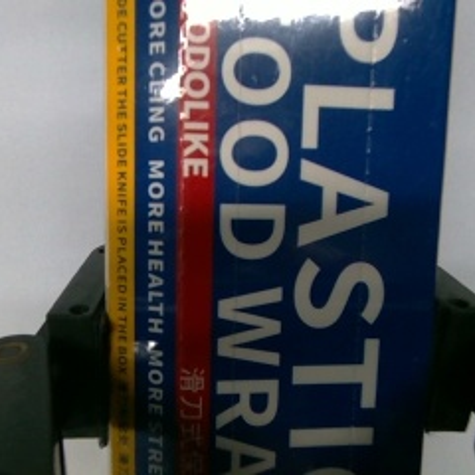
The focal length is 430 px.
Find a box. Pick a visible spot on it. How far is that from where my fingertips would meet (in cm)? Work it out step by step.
Where the fingertips would meet: at (247, 262), depth ~ 11.2 cm
Box: at (276, 97), depth ~ 5.4 cm
Ahead = object depth - fingertip depth = 5.4 - 11.2 = -5.8 cm
Right of the fingertips ~ -0.1 cm
Down from the fingertips ~ -2.4 cm
Total distance = sqrt(ahead**2 + right**2 + down**2) = sqrt((-5.8)**2 + (-0.1)**2 + (-2.4)**2) = 6.3 cm
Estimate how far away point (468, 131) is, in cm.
12.1
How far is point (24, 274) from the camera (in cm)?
12.0
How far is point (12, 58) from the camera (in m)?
0.113
